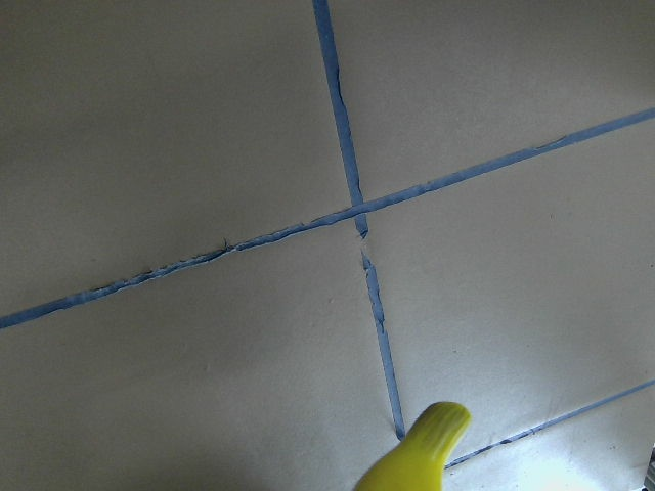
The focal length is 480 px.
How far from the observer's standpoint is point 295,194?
0.370 metres

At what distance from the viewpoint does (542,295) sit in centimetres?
50.4

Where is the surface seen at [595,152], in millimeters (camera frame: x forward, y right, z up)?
(434, 244, 87)

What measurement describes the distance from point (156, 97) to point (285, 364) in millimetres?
259

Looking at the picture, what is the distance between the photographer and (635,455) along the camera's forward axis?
74.0 centimetres

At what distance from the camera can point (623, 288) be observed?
537mm

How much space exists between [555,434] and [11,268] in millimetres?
655

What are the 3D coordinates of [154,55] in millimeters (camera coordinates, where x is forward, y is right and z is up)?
(298, -109, 121)

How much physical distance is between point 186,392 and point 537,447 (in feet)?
1.596

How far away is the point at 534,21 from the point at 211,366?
1.264 feet

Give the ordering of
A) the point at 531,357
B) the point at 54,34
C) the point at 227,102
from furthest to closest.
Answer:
the point at 531,357, the point at 227,102, the point at 54,34

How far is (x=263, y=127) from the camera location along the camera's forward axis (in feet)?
1.109

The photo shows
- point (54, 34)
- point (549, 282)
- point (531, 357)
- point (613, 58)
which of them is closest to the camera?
point (54, 34)

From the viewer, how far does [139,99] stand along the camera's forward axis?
0.307m

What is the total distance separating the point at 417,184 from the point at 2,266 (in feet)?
1.034

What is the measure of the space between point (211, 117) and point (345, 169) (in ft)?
0.354

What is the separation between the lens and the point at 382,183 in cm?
38.7

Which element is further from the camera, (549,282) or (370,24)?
(549,282)

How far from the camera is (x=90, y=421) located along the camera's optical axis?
0.414 m

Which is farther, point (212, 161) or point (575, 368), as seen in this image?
point (575, 368)

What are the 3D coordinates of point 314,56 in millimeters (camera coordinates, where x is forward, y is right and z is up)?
(326, -9, 131)

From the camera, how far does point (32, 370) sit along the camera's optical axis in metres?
0.375

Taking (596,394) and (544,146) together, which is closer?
(544,146)
